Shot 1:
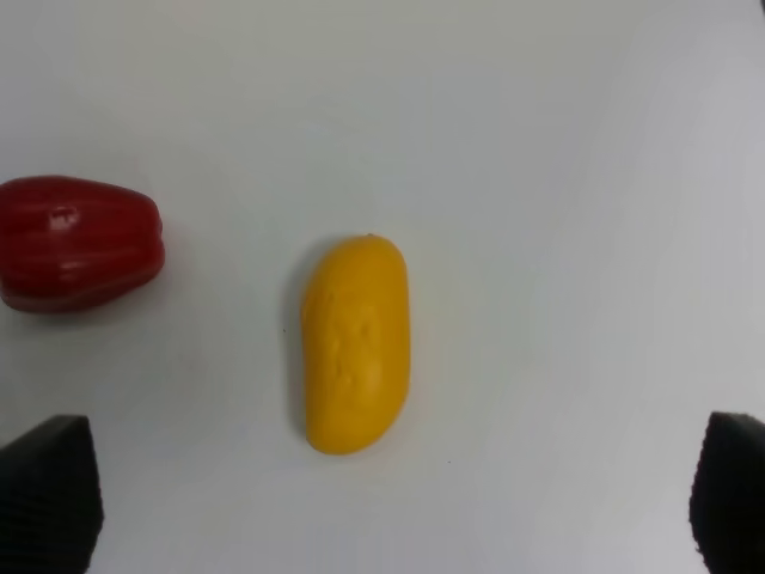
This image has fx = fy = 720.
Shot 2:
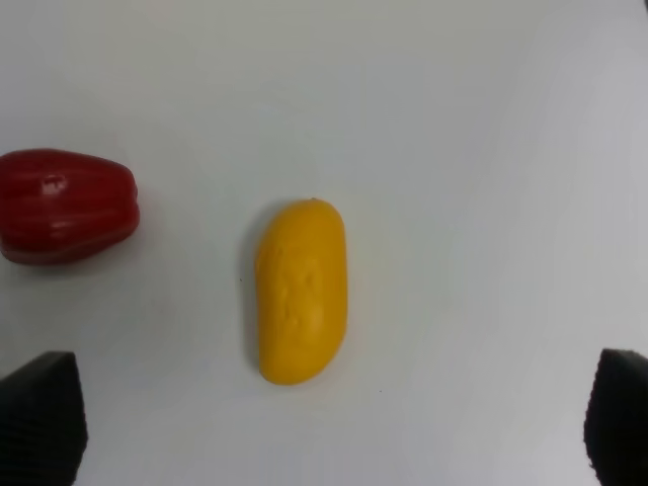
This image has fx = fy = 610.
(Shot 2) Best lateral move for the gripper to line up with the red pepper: left.
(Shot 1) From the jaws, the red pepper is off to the left as seen in the photo.
